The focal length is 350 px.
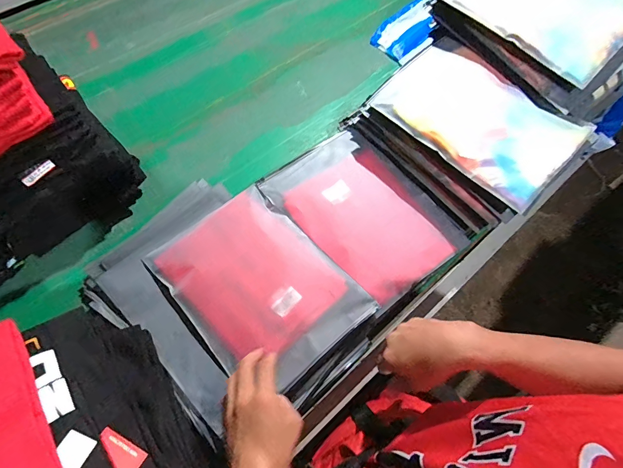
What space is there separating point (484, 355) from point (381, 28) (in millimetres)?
887

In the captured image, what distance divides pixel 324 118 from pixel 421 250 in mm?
374

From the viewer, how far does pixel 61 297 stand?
62.2 centimetres

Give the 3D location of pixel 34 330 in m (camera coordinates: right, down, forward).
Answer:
(-0.283, 0.098, 0.360)

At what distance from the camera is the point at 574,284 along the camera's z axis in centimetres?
153.3

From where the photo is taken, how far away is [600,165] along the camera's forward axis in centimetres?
189.9

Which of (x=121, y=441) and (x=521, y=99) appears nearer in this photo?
(x=121, y=441)

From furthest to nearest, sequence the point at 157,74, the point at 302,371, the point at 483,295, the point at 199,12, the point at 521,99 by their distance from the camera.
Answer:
the point at 483,295 → the point at 199,12 → the point at 157,74 → the point at 521,99 → the point at 302,371

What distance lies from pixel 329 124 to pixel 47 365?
66.3cm

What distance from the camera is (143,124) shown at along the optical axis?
0.814 m

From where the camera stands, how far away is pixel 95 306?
0.606 m

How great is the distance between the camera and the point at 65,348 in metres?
0.366

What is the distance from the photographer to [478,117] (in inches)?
26.24

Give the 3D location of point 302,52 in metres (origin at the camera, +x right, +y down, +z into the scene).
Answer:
(-0.024, -0.471, 0.916)

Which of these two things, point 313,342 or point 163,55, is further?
point 163,55

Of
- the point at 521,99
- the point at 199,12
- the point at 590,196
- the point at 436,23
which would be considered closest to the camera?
the point at 521,99

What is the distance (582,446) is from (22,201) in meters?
0.736

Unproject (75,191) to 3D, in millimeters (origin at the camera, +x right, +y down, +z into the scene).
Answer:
(-389, -71, 581)

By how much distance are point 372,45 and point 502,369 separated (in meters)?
0.848

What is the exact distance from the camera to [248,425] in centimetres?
36.8

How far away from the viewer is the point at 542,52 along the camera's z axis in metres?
0.621

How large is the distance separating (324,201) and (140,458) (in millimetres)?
476
